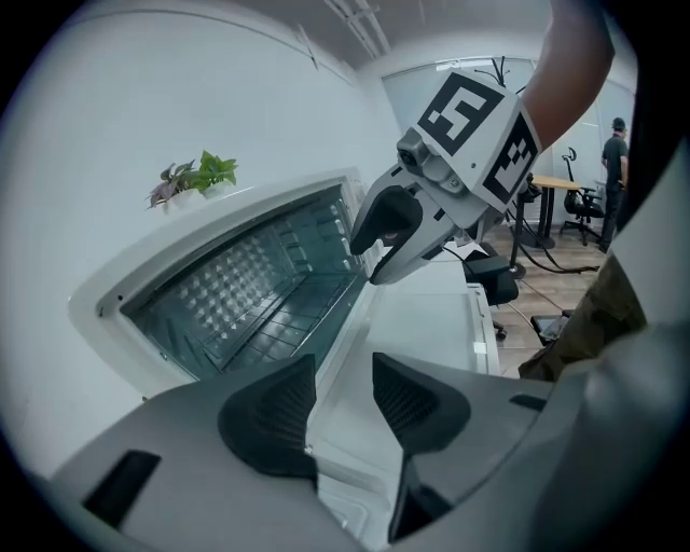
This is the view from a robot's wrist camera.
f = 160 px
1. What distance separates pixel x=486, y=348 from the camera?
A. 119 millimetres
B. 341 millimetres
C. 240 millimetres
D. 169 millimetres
D
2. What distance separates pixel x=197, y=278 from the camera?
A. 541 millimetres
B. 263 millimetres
B
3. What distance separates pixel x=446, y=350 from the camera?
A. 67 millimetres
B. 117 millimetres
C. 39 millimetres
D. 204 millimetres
D
